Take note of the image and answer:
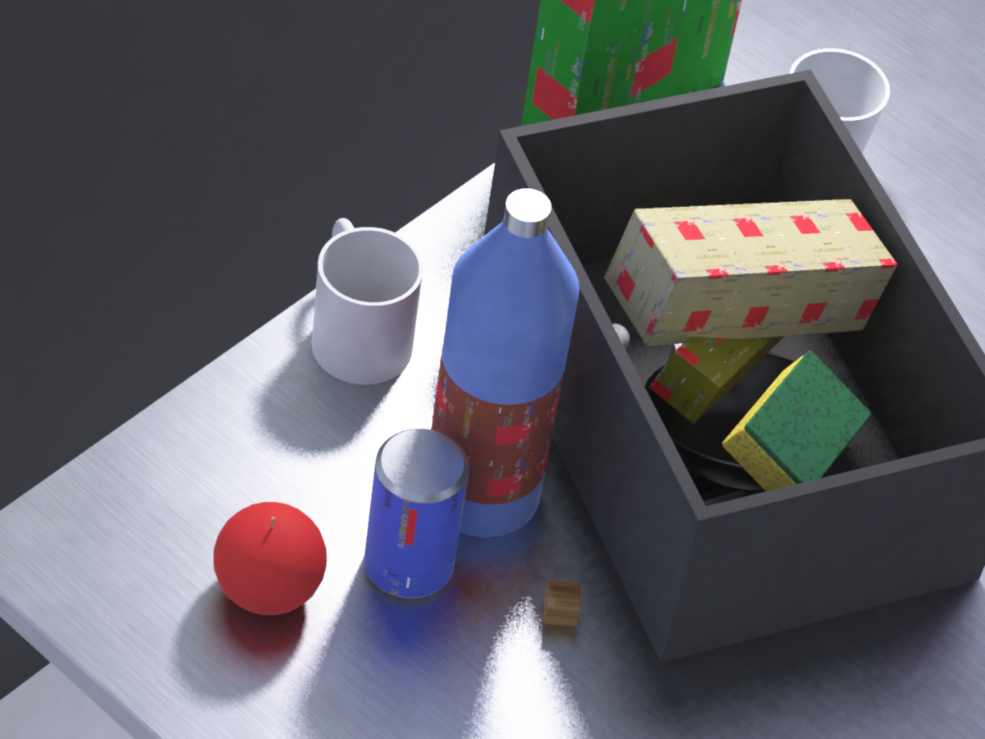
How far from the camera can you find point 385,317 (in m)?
2.126

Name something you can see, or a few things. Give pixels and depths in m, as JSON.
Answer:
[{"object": "sponge", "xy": [797, 426], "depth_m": 1.996}, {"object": "box", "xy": [749, 270], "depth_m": 2.038}]

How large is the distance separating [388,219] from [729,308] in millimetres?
1066

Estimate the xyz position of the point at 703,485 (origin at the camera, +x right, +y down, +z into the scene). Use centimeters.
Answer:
(15.8, 8.7, 212.8)

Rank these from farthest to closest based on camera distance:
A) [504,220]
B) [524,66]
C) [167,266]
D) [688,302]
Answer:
1. [524,66]
2. [167,266]
3. [688,302]
4. [504,220]

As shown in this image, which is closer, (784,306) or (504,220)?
(504,220)

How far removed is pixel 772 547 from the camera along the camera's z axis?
197.8 centimetres

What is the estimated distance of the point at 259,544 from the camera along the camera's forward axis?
1986 millimetres

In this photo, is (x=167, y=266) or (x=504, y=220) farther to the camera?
(x=167, y=266)

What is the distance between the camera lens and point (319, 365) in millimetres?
2190

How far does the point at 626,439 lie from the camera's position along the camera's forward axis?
6.608 ft

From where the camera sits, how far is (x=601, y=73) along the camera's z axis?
2273 mm

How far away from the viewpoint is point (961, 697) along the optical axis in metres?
2.052

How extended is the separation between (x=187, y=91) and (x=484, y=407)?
74.1cm

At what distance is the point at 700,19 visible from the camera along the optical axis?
233.7 centimetres

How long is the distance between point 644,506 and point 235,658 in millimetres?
309

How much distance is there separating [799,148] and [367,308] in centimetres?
37.9

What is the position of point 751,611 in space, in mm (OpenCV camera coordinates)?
(185, 173, 2035)
